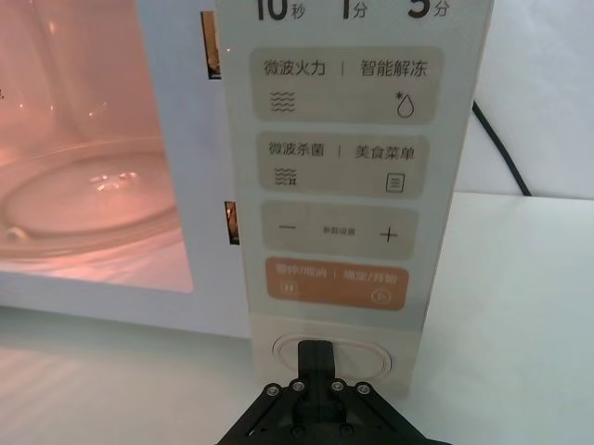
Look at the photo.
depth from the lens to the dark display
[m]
I can't tell, because I don't see any dark display.
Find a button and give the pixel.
(360, 360)
